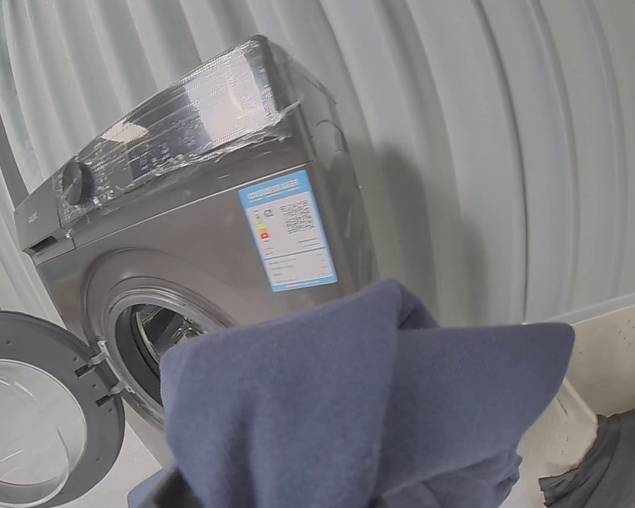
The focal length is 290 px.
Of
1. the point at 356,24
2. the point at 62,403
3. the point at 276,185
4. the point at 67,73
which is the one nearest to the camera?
the point at 276,185

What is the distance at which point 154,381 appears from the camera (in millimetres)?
497

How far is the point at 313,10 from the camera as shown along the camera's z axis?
0.65 meters

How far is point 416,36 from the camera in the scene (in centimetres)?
66.4

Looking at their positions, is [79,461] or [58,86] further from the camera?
[58,86]

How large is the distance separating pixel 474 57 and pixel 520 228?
17.77 inches

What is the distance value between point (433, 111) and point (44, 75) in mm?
1475

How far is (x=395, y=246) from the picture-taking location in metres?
0.88

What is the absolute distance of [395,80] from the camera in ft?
2.14

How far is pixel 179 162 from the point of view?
0.826 ft

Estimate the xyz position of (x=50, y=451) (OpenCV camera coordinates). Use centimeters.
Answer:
(-50.9, 40.8, 34.6)

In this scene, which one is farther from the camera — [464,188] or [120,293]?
[464,188]

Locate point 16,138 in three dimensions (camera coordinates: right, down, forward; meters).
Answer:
(-1.357, -0.558, 0.829)

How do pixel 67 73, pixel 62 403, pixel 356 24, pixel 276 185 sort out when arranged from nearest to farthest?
pixel 276 185
pixel 62 403
pixel 356 24
pixel 67 73

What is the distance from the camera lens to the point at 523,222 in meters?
0.72

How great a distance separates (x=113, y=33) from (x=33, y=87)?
538 mm

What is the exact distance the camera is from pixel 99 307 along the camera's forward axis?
0.41 metres

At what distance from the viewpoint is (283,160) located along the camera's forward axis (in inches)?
9.70

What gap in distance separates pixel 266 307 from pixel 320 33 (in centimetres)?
74.9

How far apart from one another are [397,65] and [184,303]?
703 mm

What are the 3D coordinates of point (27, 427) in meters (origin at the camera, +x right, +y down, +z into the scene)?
(-0.531, 0.341, 0.321)

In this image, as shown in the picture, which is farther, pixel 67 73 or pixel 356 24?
pixel 67 73

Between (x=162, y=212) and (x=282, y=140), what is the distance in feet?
0.52
